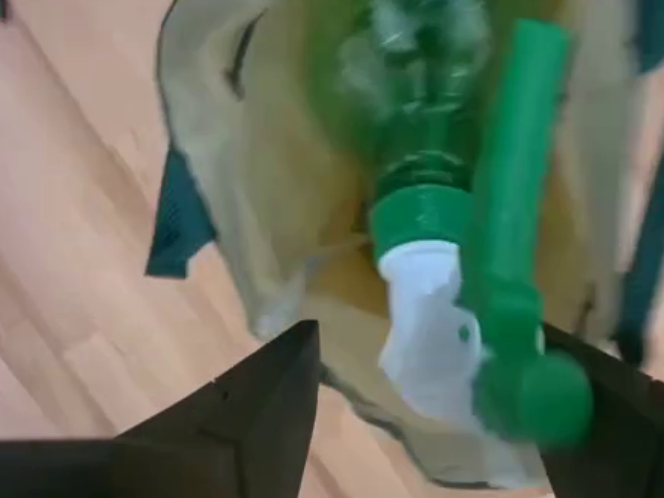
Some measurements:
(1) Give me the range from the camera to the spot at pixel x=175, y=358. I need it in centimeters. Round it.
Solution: about 35 cm
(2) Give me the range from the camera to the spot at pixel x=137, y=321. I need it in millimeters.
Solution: about 345 mm
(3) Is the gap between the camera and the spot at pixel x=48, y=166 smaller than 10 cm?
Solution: no
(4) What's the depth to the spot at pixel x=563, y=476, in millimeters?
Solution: about 81 mm
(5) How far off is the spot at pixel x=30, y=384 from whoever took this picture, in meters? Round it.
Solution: about 0.39 m
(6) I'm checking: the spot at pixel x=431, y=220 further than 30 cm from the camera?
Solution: no
